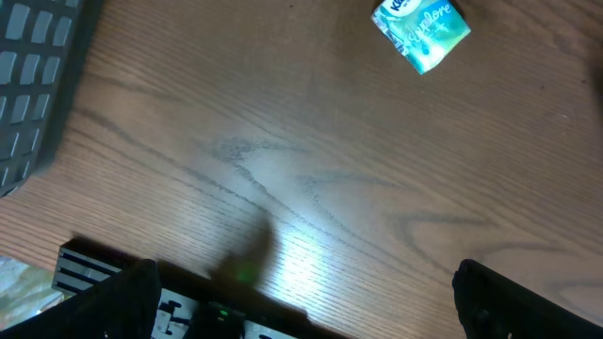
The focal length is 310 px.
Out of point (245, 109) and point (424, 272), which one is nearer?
point (245, 109)

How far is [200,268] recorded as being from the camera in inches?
14.62

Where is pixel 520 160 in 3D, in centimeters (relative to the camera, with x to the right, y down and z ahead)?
(23.2, -1.0, 32.3)

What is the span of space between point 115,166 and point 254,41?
213 mm

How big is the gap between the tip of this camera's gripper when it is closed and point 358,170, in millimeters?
250

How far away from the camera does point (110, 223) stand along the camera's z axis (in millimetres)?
366

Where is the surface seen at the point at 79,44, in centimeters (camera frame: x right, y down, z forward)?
(-23.3, -13.1, 31.6)

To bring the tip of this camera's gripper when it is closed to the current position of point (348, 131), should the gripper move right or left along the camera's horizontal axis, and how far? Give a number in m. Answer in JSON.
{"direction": "right", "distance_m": 0.049}

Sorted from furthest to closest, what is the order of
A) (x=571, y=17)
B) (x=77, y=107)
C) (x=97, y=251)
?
(x=97, y=251)
(x=77, y=107)
(x=571, y=17)

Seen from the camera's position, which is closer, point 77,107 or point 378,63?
point 378,63

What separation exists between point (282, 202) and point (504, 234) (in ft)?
0.83

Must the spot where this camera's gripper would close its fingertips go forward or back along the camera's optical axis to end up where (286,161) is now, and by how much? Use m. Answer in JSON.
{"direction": "forward", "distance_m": 0.242}

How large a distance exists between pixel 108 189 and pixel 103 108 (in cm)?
9.4

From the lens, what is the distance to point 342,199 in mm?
343

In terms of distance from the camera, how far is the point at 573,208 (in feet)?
1.08

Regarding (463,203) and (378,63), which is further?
(463,203)

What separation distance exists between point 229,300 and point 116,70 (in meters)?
0.30

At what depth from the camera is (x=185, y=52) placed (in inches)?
12.55

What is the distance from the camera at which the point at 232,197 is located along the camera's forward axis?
350mm

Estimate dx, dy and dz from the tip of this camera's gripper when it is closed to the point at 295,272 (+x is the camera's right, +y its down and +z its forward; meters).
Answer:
(-0.008, 0.089, 0.270)

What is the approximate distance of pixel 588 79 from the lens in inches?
11.93

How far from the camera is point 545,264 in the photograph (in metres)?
0.35

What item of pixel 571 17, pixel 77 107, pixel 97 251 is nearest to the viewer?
pixel 571 17

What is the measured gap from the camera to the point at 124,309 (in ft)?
0.27

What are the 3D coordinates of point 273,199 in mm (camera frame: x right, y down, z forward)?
(-33, 33, 347)

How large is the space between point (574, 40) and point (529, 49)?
0.137ft

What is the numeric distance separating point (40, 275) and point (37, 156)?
0.569ft
